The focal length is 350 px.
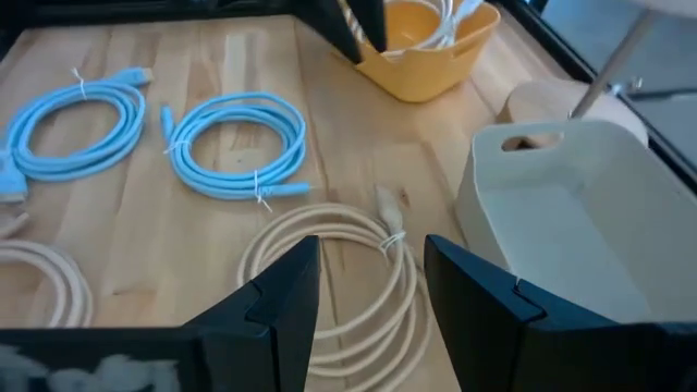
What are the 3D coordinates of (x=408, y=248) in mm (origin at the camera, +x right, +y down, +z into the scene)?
(53, 46, 301)

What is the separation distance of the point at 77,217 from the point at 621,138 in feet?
1.52

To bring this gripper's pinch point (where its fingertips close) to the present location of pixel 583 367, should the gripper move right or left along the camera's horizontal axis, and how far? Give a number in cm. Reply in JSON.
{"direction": "right", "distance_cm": 2.3}

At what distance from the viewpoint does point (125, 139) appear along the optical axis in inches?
13.83

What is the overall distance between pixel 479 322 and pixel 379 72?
37.5cm

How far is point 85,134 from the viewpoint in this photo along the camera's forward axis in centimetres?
37.0

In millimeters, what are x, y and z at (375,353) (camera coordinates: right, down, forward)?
(21, 113, 251)

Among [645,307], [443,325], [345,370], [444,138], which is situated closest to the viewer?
[443,325]

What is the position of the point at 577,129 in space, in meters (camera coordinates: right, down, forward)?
(0.193, -0.055, 0.292)

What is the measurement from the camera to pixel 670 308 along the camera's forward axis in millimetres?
258

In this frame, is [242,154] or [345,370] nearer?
[345,370]

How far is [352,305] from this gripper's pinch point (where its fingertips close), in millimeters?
175

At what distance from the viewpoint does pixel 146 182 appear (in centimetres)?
33.5

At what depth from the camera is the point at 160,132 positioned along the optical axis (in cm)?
37.8

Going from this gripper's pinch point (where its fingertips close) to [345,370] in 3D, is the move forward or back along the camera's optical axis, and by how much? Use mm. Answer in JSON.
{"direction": "forward", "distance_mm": 133}

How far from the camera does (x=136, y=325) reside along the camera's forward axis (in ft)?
0.84

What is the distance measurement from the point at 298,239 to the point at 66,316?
17.4 cm

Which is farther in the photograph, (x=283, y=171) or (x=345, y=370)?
(x=283, y=171)

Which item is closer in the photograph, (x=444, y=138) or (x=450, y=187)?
(x=450, y=187)

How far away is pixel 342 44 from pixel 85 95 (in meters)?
0.32

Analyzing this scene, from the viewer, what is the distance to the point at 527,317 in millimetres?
62

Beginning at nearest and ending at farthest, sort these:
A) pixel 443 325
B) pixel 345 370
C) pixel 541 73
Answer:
pixel 443 325, pixel 345 370, pixel 541 73

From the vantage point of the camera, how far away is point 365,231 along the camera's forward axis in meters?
0.31

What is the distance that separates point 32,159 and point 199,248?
192 millimetres

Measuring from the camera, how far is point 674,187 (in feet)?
0.82

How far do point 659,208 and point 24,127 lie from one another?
574 millimetres

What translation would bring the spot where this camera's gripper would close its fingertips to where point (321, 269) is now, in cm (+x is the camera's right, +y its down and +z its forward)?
(-3.0, 4.2, 17.9)
